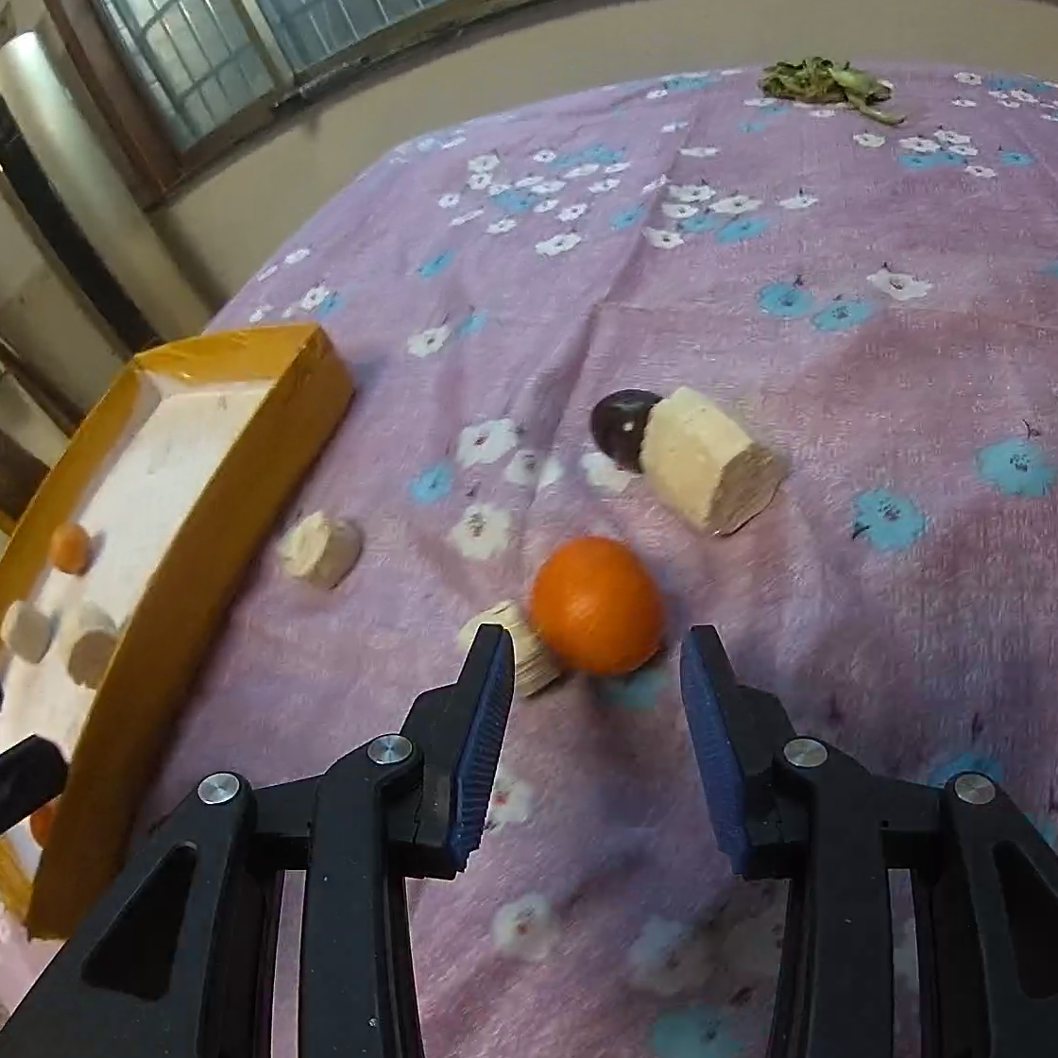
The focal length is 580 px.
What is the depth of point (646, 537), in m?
0.168
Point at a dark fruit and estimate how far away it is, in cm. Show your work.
Location: (618, 420)
Opposite edges: (610, 458), (631, 389)
Apparent size = sqrt((631 - 610)^2 + (458 - 389)^2) = 72 px
Real size: about 2.2 cm
Distance from the camera = focal length * real size / apparent size = 580 * 2.2 / 72 = 17.7 cm
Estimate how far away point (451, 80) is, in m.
1.037
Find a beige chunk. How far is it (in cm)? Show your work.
Location: (701, 463)
Opposite edges: (648, 418), (759, 511)
Apparent size = sqrt((759 - 648)^2 + (511 - 418)^2) = 145 px
Real size: about 4.0 cm
Distance from the camera = focal length * real size / apparent size = 580 * 4.0 / 145 = 16.0 cm
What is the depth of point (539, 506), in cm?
17.5
